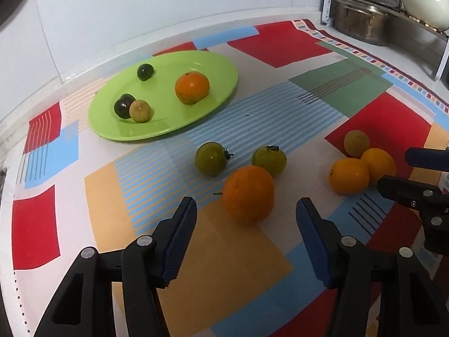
- If a robot that mixes up left and right were told to grab the one on the right in this view, which of the green fruit at (x=271, y=158) or the brown round fruit at (x=139, y=110) would it grab?
- The brown round fruit.
- Which would survive longer if the image were gradually cropped from the left: the brown round fruit at (x=139, y=110) or the orange at (x=249, y=189)?
- The orange.
